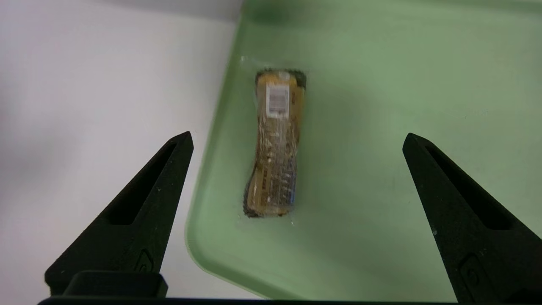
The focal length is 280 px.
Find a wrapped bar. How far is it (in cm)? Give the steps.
Location: (275, 144)
Edge pixels: (267, 216), (281, 69)
Apparent size = sqrt((281 - 267)**2 + (216 - 69)**2) = 148 px
Physical size ~ 11.5 cm
Depth = focal length * physical size / apparent size = 280 * 11.5 / 148 = 21.8 cm
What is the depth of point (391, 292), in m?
0.213
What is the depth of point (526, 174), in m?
0.189
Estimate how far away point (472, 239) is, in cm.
7.3
